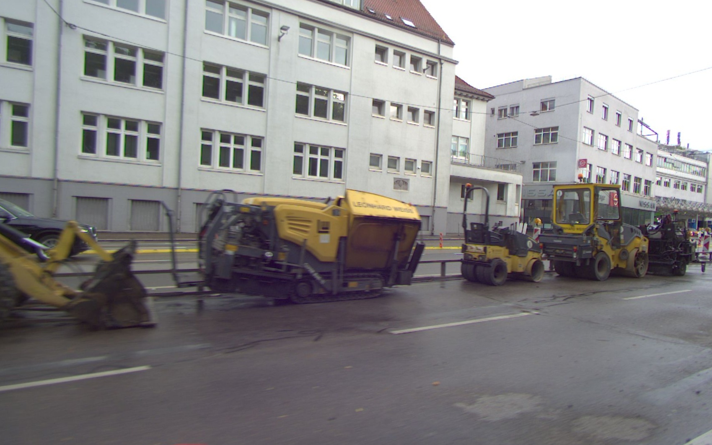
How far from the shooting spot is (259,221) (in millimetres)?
7094

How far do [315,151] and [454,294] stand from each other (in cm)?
2100

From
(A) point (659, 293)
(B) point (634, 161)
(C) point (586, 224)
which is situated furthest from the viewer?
(B) point (634, 161)

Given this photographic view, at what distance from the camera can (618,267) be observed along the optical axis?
1251 centimetres

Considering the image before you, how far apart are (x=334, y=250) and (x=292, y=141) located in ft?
68.3

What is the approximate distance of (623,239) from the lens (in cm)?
1220

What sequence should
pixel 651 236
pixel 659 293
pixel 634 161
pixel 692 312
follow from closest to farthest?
1. pixel 692 312
2. pixel 659 293
3. pixel 651 236
4. pixel 634 161

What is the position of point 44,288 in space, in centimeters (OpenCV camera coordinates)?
(-412, 84, 561)

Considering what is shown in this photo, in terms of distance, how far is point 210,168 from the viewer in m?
24.6

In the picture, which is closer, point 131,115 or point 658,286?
point 658,286

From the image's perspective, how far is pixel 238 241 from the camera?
7086 millimetres

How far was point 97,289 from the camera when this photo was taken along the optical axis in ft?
17.9

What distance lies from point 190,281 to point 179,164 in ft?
62.5

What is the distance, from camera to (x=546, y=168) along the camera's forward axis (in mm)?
47150

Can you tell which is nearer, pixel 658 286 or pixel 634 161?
pixel 658 286

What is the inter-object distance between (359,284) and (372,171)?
22.4m

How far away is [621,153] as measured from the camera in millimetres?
53200

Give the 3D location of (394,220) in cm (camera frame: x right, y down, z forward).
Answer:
(75, -3, 805)

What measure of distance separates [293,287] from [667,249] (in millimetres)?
12435

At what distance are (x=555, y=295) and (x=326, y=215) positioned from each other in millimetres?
4992

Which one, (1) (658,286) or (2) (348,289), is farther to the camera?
(1) (658,286)

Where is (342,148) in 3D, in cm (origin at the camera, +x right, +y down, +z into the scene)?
(-96, -494, 2882)

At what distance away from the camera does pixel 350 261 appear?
8.12 m
